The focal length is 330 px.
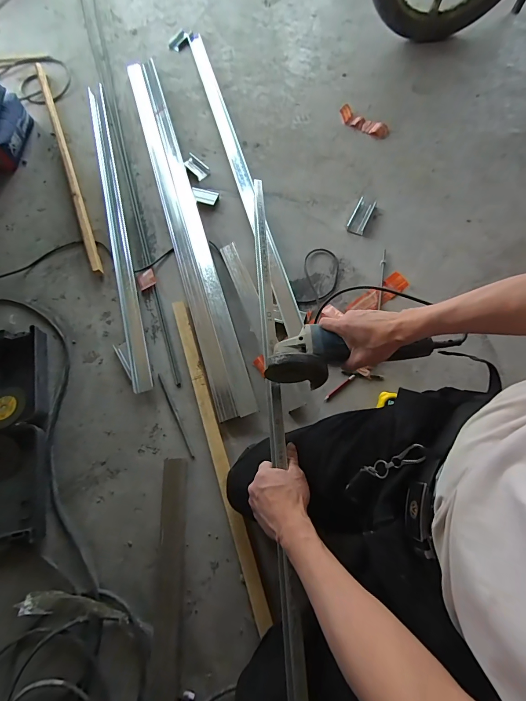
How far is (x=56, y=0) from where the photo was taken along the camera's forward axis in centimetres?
140.0

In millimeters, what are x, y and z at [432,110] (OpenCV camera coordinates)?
(552, -784, 1083)

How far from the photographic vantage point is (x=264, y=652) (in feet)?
1.877

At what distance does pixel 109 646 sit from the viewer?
2.064 feet

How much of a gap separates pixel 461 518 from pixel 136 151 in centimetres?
127.7

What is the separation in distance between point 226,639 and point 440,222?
44.12 inches

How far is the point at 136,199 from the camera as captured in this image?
1046mm

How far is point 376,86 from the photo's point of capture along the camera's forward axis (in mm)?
1125

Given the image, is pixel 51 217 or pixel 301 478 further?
pixel 51 217

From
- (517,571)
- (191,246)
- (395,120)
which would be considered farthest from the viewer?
(395,120)

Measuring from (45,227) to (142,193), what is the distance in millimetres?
308

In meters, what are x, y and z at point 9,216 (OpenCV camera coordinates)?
(-0.793, -0.419, 1.037)

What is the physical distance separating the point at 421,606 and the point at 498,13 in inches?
73.70

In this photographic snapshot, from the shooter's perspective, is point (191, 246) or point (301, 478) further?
point (191, 246)

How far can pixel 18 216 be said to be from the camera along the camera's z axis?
1032 mm

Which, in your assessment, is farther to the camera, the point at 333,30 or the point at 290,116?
the point at 333,30

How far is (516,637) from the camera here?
9.21 inches

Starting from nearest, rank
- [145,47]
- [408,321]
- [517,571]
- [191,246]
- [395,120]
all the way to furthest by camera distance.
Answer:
[517,571]
[408,321]
[191,246]
[395,120]
[145,47]

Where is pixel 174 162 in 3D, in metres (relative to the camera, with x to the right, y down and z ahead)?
(-0.279, -0.593, 1.050)

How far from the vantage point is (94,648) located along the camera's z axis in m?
0.631

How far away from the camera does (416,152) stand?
1.021m

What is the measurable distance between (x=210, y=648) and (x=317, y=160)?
4.201 feet

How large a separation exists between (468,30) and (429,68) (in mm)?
257
